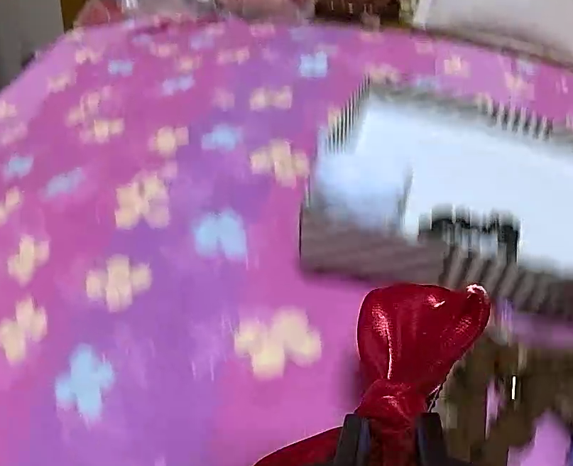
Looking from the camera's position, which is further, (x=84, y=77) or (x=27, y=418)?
(x=84, y=77)

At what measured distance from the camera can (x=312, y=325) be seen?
0.758 feet

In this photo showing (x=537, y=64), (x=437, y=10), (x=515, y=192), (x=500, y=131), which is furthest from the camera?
(x=437, y=10)

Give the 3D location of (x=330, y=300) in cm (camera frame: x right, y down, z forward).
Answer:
(2.5, 3.8, 24.3)

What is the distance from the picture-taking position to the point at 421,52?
0.590 metres

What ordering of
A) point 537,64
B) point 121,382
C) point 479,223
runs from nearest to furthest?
point 121,382 → point 479,223 → point 537,64

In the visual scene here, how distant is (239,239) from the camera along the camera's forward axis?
284 millimetres

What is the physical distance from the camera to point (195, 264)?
26.9cm

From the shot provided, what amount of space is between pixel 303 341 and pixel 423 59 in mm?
488

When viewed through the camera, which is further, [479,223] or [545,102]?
[545,102]

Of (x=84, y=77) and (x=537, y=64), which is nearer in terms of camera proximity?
(x=84, y=77)

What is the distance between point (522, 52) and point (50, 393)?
0.968 metres

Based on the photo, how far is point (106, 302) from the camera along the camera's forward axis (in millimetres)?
250

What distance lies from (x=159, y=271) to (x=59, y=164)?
203 mm

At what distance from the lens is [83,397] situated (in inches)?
7.99

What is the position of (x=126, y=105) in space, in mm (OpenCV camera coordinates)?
(-185, -146, 456)

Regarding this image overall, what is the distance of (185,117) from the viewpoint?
0.422m

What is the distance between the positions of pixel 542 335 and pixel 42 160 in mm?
452

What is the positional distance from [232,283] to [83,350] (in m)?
0.097

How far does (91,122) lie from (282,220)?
0.282 metres

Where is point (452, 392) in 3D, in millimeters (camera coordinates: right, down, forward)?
(73, 70, 174)

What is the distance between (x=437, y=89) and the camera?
0.481m

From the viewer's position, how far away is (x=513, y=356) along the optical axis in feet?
0.561
